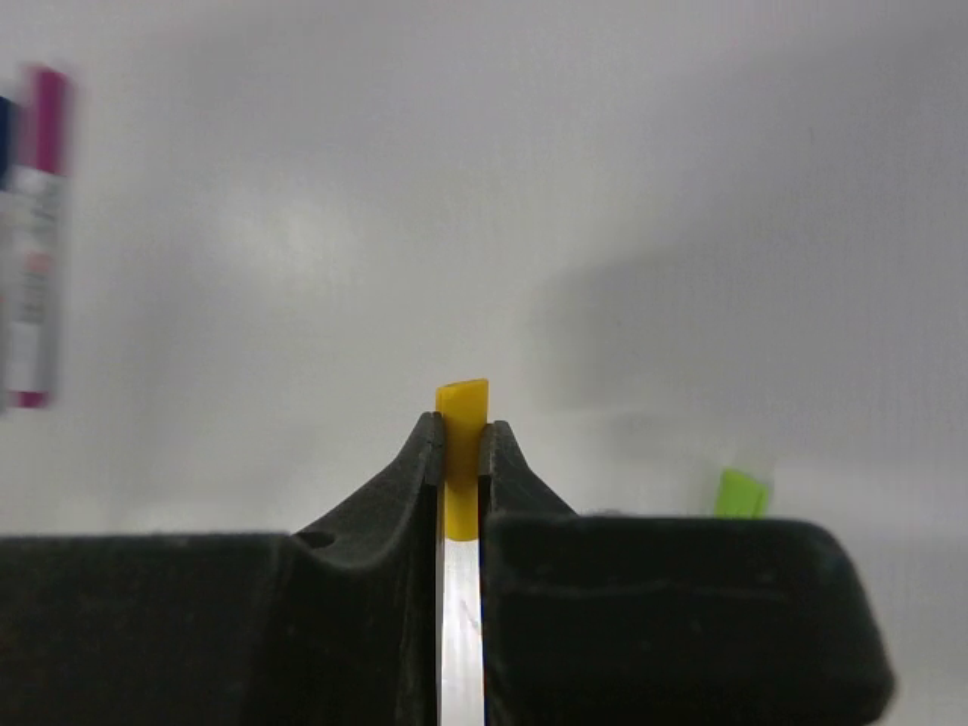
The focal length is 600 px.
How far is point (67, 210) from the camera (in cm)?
24.8
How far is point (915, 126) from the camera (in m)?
0.17
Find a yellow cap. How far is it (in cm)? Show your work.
Position in the image: (462, 401)
Opposite edges: (462, 383), (462, 540)
Size in the image = 540 - 383 = 157 px
Physical size ~ 3.9 cm
Depth = focal length * physical size / size in the image = 600 * 3.9 / 157 = 14.9 cm
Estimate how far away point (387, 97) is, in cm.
21.1
